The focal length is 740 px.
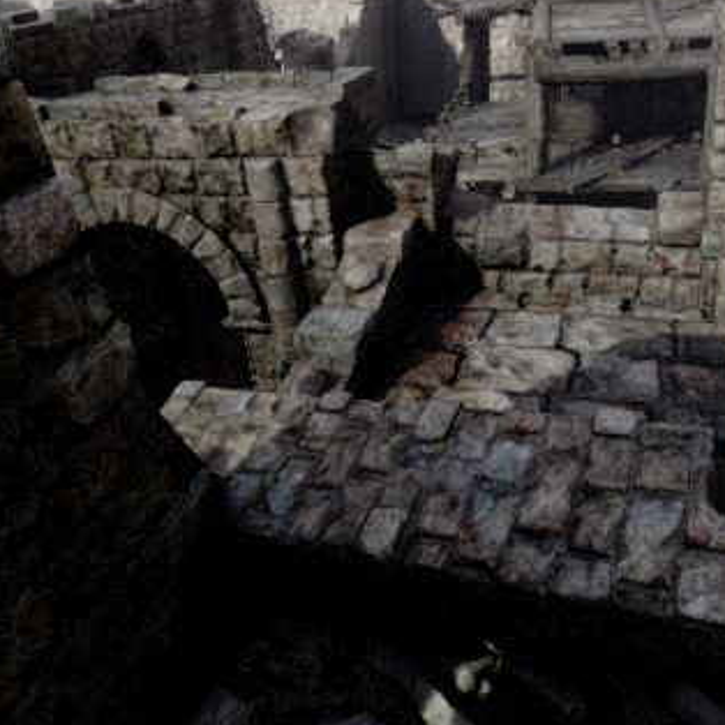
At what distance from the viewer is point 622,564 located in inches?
165

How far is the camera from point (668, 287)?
30.5 ft

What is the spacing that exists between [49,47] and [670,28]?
1119cm

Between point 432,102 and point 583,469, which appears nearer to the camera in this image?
point 583,469

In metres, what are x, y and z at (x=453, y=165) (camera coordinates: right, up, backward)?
(1.32, 2.83, -10.18)

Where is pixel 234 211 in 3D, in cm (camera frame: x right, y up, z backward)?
(-163, 200, -958)

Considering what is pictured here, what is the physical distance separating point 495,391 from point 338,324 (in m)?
1.87

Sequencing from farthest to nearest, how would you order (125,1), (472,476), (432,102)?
(432,102) > (125,1) > (472,476)

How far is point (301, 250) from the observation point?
9.56 meters

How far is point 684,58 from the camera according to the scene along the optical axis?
1288 cm

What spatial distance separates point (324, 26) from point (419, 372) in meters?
27.8

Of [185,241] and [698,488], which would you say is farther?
[185,241]

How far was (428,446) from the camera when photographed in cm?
542

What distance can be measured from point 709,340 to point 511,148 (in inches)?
360

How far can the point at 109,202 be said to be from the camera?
33.0 ft

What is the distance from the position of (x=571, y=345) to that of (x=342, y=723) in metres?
5.09

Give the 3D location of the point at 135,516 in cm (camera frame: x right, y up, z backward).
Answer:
(-137, -91, -482)

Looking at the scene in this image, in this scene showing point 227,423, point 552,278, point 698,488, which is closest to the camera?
point 698,488

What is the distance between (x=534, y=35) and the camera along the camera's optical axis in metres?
13.5

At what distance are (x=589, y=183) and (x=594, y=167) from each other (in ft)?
2.37

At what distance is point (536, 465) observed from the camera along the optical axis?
491cm

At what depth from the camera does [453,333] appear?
927cm

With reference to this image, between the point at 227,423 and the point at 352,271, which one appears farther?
the point at 352,271
